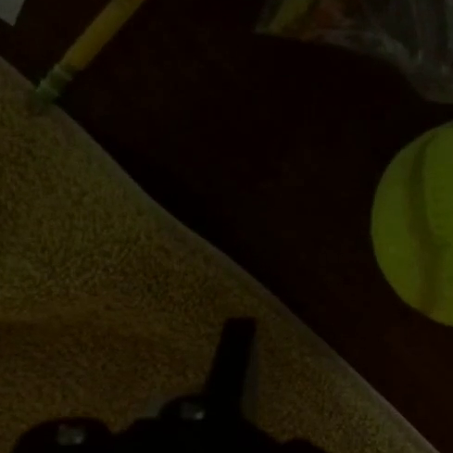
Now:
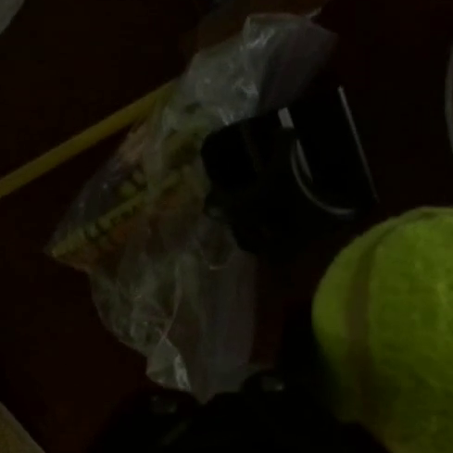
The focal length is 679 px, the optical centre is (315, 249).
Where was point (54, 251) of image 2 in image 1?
[273, 25]
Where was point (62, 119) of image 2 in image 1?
out of view
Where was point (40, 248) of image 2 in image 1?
[251, 30]
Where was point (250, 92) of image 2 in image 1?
out of view
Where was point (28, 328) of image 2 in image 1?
[257, 159]
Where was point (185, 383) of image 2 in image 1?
out of view
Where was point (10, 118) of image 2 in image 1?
out of view
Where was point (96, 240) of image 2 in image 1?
out of view
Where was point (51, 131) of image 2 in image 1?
out of view
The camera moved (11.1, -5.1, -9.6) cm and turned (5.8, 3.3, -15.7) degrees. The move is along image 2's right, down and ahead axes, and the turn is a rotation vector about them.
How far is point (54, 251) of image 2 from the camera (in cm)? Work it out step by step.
Same point in image 1: (273, 25)
Lens distortion: small
With the camera's turn undone = (273, 25) rotated by (-5.8, -3.3, 15.7) degrees = (287, 90)
Disparity in x = 287 - 54 = 233 px
Pixels from centre = 287 - 315 = -28 px
Depth = (focal length * move right - pixels from centre * move ahead) / disparity = (679 * 11.1 - (-28) * (-9.6)) / 233 = (7536.9 - 268.8) / 233 = 7268.1 / 233 = 31.2 cm
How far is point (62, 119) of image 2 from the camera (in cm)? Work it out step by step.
Same point in image 1: out of view, so can't triangulate
Depth by eye ~ 29.5 cm
